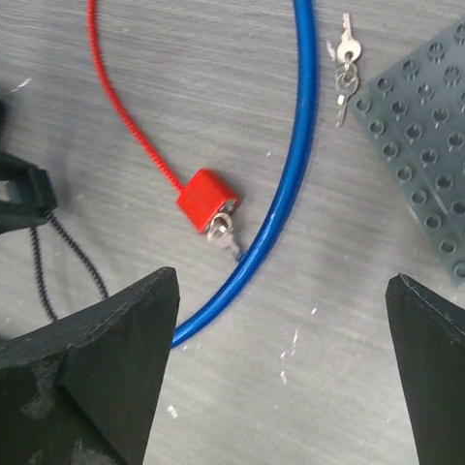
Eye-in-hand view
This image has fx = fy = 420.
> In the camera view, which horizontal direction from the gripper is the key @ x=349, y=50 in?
right
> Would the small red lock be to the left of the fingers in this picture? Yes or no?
yes
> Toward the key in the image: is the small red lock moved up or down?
up
